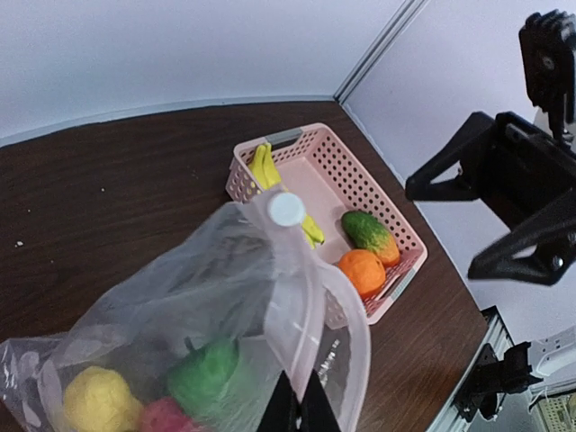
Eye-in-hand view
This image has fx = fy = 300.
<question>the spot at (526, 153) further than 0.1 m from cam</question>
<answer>Yep.</answer>
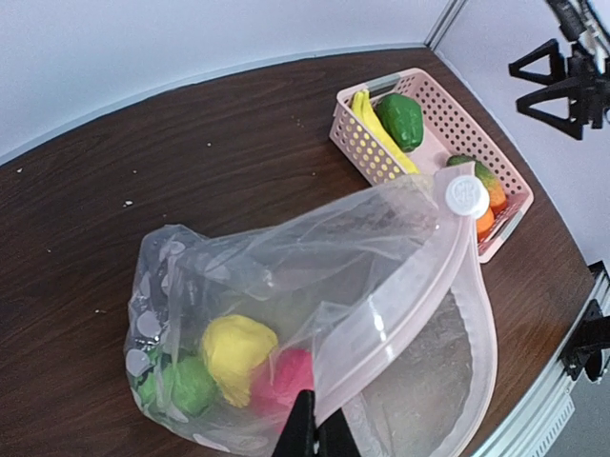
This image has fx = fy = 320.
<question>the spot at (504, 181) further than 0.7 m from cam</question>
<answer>Nope.</answer>
